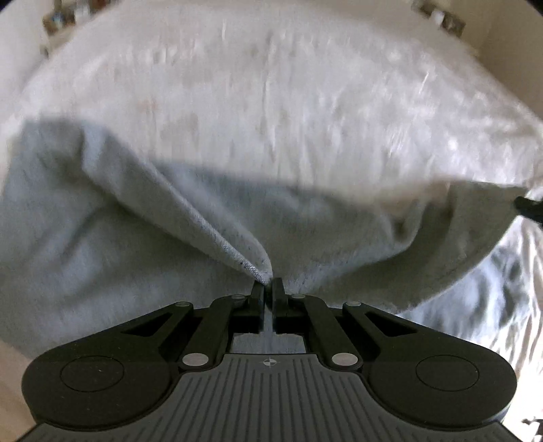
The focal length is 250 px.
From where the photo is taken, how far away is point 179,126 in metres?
0.345

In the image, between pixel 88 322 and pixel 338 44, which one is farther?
pixel 338 44

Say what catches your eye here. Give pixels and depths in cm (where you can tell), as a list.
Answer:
- white embossed bedspread (288,102): 38.2 cm
- grey sweatpants (143,245)

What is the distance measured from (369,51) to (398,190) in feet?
1.530

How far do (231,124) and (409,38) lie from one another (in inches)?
32.88

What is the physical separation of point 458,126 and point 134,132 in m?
0.640

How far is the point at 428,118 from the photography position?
15.99 inches

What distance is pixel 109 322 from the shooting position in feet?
0.688

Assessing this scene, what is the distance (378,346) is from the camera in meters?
0.063

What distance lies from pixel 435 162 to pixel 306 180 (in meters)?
0.252

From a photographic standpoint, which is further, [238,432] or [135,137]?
[135,137]

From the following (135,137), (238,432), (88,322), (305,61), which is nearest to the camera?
(238,432)

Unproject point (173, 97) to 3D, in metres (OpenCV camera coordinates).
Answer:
(-0.159, -0.236, 0.375)

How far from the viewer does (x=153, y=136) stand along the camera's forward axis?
33.5 cm

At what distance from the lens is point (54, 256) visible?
21.8cm

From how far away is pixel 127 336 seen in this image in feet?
0.216

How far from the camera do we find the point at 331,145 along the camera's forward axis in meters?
0.349

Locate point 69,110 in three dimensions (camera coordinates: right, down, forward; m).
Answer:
(-0.408, -0.256, 0.365)
